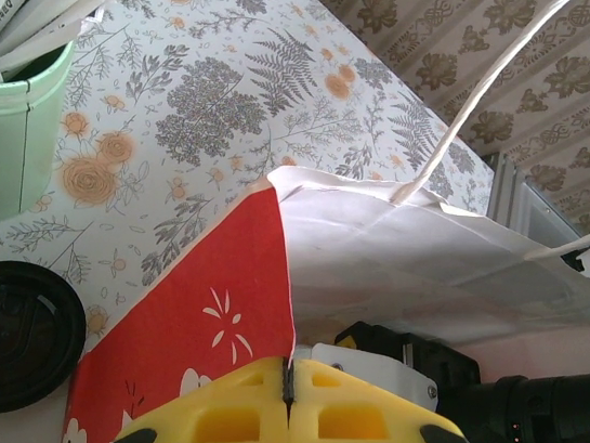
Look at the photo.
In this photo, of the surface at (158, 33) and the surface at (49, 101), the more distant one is the surface at (158, 33).
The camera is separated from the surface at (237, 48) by 51 cm.
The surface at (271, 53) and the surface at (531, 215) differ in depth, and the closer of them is the surface at (271, 53).
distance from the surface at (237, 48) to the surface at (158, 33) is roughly 10 cm
